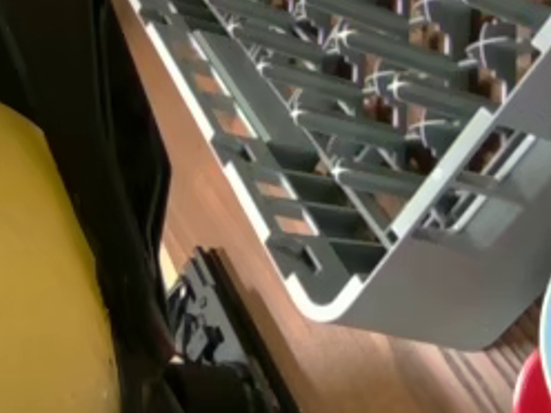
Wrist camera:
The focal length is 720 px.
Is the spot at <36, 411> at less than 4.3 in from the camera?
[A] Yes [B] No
[A] Yes
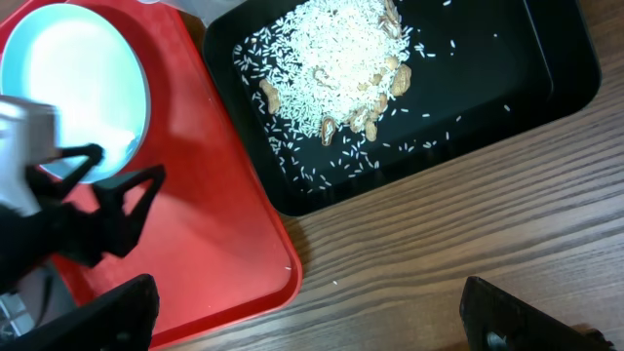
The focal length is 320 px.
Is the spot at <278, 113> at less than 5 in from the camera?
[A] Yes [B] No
[B] No
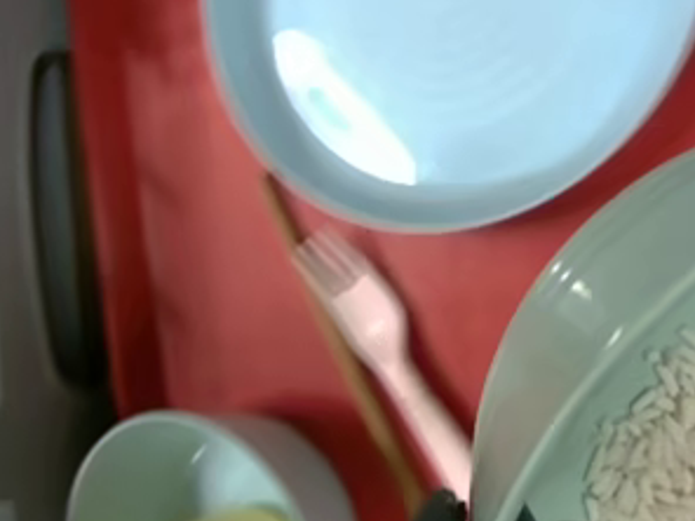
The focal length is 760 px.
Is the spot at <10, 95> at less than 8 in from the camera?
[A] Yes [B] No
[B] No
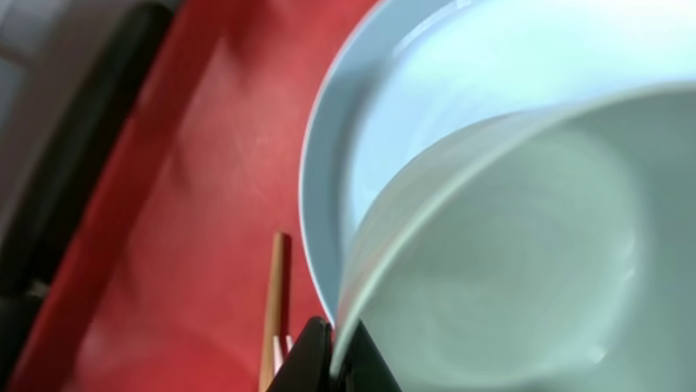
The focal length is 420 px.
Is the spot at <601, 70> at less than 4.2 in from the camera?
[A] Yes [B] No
[B] No
